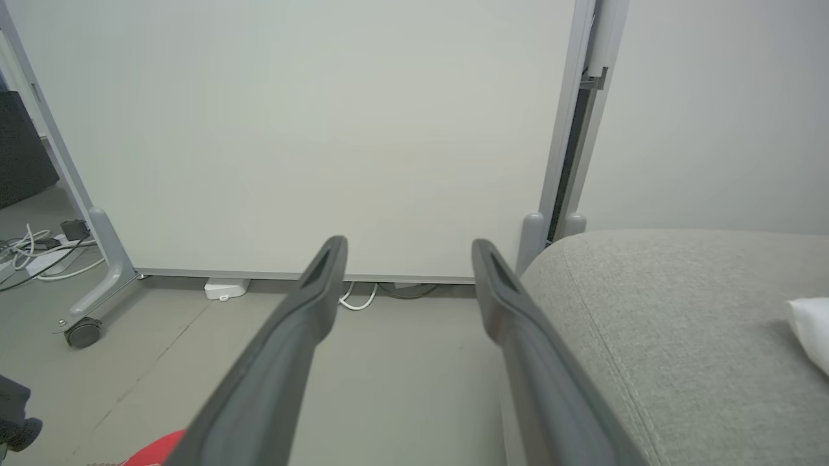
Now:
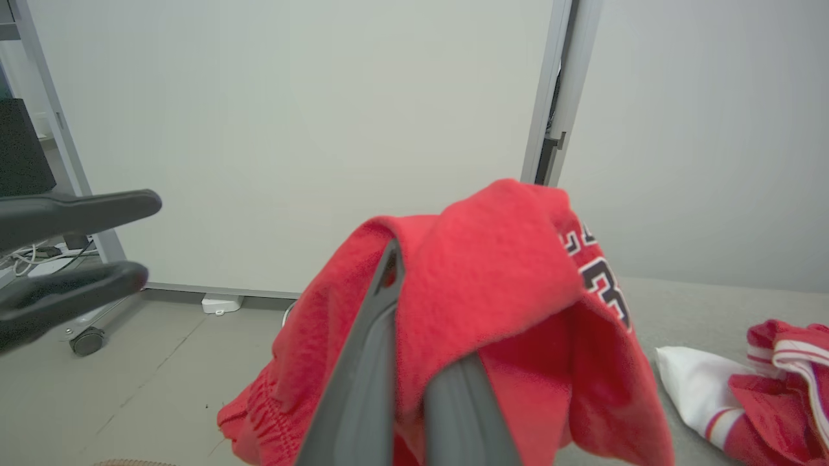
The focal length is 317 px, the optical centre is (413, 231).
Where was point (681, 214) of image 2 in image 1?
[740, 163]
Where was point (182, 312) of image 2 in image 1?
[184, 300]
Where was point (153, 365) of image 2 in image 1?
[153, 355]
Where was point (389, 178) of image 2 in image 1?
[400, 135]
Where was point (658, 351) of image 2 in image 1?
[793, 305]
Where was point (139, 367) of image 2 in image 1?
[138, 358]
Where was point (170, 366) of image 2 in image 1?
[170, 356]
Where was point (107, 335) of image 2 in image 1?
[105, 326]
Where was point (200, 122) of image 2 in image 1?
[184, 81]
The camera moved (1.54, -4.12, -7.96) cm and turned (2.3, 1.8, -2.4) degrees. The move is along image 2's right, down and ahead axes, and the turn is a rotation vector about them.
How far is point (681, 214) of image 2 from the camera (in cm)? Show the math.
In image 1: (740, 163)
Lens distortion: too large to triangulate
Estimated depth ≈ 63.9 cm
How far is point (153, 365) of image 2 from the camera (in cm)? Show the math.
In image 1: (153, 355)
Lens distortion: too large to triangulate
Estimated depth ≈ 67.6 cm
